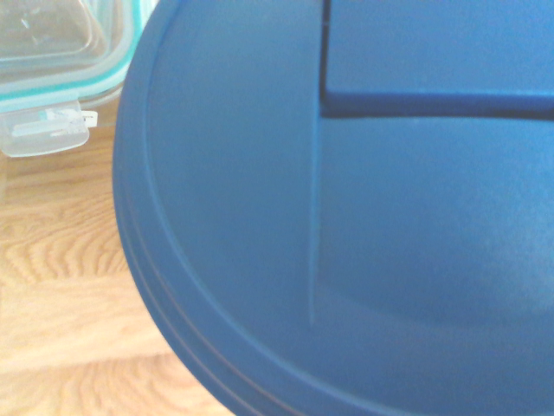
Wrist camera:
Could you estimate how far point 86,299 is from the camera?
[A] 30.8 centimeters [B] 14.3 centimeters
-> [A]
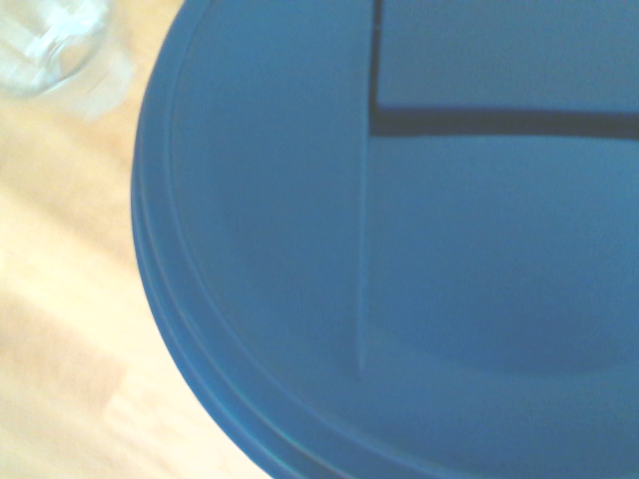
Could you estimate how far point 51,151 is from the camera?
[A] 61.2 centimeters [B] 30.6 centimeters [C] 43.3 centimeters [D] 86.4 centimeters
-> [C]
